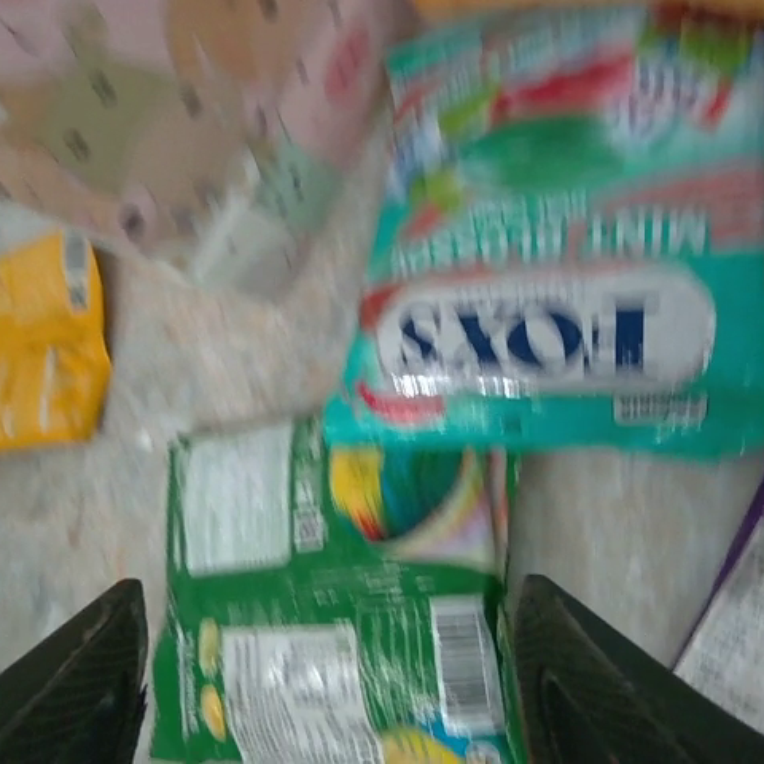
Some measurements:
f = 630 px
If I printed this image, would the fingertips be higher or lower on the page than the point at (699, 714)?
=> Higher.
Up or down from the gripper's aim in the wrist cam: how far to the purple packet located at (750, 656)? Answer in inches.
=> 2 inches down.
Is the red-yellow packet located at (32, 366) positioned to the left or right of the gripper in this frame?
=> Left.
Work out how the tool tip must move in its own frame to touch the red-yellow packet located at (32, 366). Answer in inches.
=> 7 inches left, 3 inches down and 10 inches forward.
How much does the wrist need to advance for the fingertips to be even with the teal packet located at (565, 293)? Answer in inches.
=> Roughly 4 inches.
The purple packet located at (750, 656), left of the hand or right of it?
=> Right.
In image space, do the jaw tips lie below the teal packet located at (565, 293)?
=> Yes.
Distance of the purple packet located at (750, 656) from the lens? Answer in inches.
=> Roughly 6 inches.
